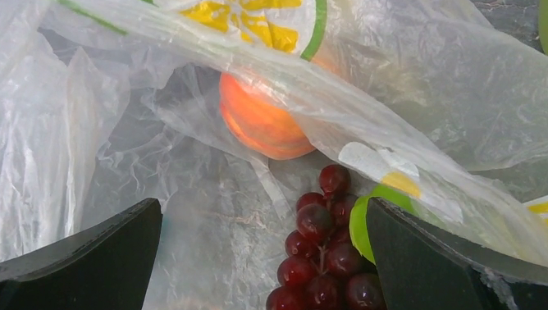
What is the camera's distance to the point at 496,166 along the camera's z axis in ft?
0.674

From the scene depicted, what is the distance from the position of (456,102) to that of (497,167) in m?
0.046

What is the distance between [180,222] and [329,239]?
11.2 cm

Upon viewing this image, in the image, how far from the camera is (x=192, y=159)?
0.879 ft

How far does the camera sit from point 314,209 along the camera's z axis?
7.94 inches

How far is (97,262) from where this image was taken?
9.2 cm

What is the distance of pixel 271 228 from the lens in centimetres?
23.3

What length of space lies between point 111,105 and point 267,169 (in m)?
0.153

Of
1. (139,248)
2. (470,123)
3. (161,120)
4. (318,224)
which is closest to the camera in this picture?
(139,248)

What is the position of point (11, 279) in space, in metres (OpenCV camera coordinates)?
(-0.049, 0.023, 0.064)

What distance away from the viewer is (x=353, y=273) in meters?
0.181

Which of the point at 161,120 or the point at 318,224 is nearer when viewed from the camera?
the point at 318,224

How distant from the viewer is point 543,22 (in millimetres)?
195

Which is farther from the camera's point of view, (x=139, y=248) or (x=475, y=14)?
(x=475, y=14)

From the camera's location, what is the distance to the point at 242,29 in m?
0.139

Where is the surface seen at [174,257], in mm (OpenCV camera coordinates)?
(-71, 73, 248)

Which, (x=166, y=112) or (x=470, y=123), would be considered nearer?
(x=470, y=123)

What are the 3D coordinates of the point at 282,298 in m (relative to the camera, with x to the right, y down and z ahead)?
(0.004, 0.074, 0.182)

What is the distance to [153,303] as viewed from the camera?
242mm

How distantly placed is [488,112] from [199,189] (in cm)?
19.6

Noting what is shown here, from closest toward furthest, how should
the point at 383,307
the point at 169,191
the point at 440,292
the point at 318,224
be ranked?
the point at 440,292
the point at 383,307
the point at 318,224
the point at 169,191

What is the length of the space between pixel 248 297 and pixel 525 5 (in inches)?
10.07

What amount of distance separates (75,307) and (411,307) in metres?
0.092
